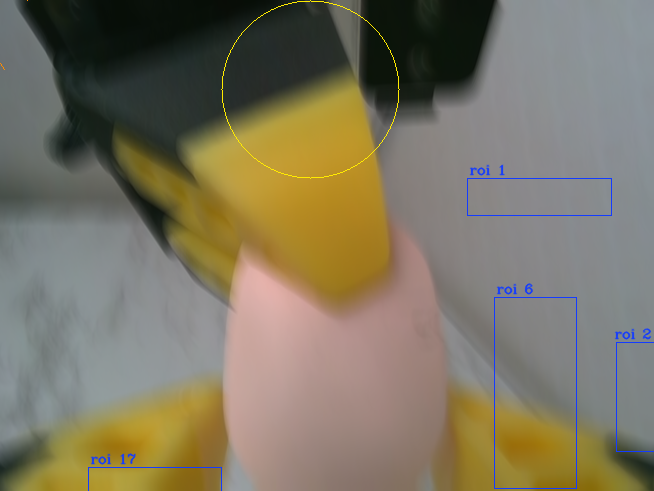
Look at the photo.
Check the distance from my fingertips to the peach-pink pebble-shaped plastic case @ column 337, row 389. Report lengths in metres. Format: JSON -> {"estimate_m": 0.024}
